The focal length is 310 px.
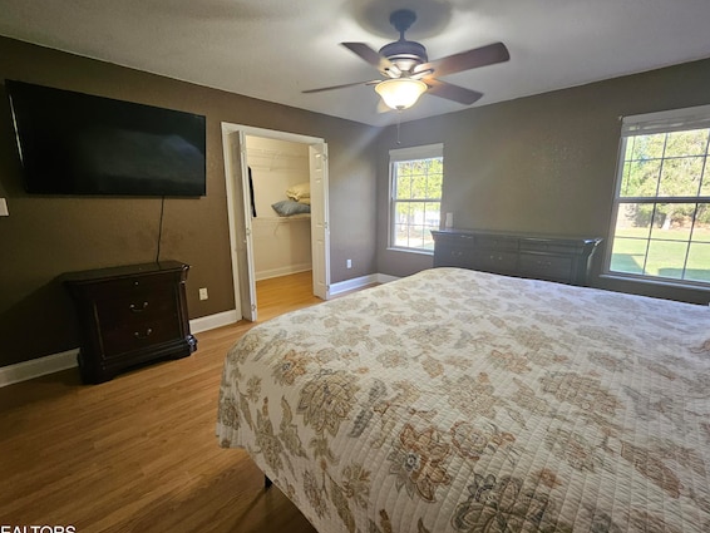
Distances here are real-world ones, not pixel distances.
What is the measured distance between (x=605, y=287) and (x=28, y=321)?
15.6 feet

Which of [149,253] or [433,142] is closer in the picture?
[149,253]

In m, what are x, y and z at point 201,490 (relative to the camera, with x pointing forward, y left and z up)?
(1.44, 0.70, -1.01)

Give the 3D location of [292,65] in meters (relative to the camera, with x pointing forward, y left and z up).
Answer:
(2.41, 0.49, 1.57)

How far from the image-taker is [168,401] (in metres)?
2.03

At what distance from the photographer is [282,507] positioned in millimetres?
1381

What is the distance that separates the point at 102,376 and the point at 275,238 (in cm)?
334

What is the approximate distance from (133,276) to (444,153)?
3.47 m

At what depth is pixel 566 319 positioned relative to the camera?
1484 mm

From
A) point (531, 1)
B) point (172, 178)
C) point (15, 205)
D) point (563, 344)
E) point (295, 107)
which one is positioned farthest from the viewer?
point (295, 107)

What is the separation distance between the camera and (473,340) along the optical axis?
4.18 ft

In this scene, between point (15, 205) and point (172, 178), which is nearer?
point (15, 205)

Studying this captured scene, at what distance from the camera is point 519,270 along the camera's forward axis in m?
3.12

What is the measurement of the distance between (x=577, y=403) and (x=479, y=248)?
2.58 metres

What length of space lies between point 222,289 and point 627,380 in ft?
10.2

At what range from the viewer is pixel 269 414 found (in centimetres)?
112

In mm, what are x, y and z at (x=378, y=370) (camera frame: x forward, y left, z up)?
(1046, -75, -341)

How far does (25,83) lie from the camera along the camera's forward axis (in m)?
1.98

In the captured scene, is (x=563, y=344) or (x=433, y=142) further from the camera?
(x=433, y=142)

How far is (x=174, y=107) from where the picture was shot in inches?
105

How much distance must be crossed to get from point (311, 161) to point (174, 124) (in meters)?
1.66

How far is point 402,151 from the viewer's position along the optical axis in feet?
14.0

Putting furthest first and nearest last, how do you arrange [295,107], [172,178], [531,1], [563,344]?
1. [295,107]
2. [172,178]
3. [531,1]
4. [563,344]
